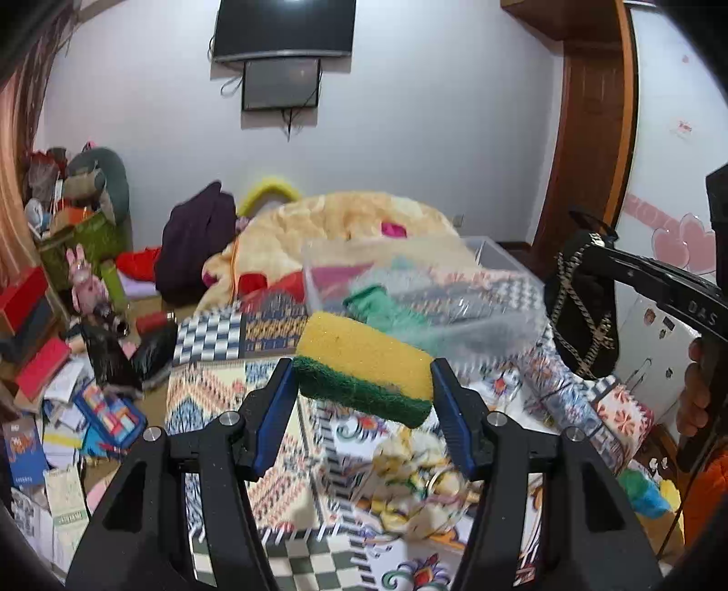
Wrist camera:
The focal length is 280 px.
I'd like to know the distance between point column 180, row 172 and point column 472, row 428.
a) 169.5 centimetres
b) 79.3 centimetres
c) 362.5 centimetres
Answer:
a
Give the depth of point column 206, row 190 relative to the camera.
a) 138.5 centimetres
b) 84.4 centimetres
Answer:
b
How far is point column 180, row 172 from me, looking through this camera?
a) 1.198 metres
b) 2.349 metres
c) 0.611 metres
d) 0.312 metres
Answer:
a
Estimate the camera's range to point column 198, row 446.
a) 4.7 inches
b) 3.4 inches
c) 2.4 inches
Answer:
c
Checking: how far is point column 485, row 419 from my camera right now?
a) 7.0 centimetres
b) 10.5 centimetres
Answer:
a
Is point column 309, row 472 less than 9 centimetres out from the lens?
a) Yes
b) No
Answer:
b
